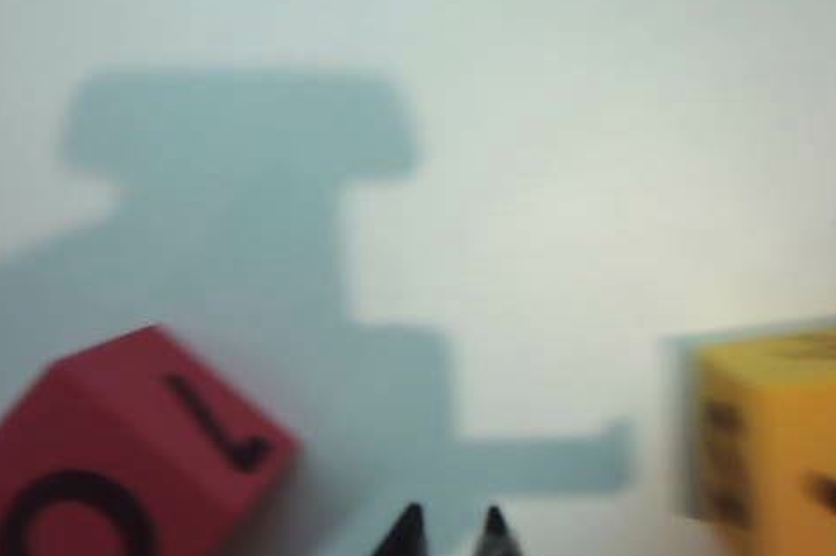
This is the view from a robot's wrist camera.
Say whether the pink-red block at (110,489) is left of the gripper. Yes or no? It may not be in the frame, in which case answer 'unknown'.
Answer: yes
